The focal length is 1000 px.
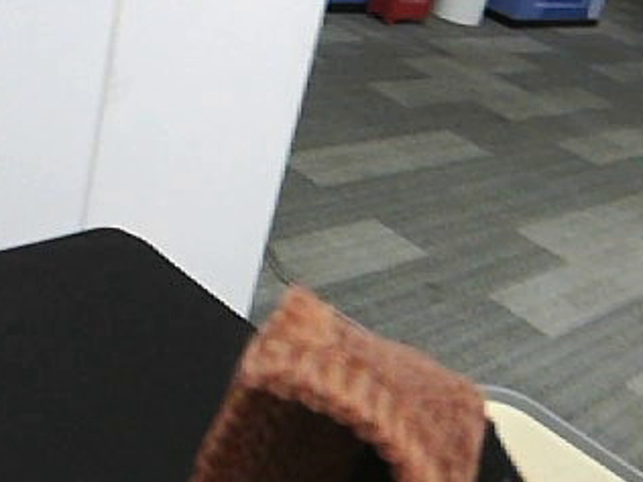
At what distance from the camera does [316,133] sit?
3881 mm

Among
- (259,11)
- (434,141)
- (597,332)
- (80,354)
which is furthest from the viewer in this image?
(434,141)

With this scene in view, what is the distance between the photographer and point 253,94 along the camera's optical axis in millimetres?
1515

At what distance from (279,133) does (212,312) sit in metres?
0.472

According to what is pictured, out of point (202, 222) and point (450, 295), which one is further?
point (450, 295)

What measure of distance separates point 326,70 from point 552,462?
387.8 centimetres

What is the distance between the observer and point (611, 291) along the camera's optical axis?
3.220m

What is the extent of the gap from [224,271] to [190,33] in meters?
0.461

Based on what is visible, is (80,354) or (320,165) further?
(320,165)

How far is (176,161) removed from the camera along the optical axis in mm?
1459

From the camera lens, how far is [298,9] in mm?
1496

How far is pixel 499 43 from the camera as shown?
5640mm

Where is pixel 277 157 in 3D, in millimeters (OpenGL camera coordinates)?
(-70, 135, -1640)

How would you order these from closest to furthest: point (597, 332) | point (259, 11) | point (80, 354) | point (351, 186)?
point (80, 354)
point (259, 11)
point (597, 332)
point (351, 186)

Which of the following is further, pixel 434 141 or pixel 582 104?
pixel 582 104

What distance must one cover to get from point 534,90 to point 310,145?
5.648ft

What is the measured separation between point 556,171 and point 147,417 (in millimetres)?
3288

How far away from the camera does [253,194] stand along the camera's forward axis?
1.637 meters

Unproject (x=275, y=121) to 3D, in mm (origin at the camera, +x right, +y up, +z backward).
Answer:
(-71, 189, -1588)

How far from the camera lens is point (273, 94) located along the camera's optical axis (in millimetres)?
1552

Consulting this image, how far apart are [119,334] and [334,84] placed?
11.142 ft

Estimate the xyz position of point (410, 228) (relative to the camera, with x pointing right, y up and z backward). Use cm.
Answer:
(29.3, 4.0, -331.2)

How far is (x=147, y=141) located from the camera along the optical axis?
1393mm
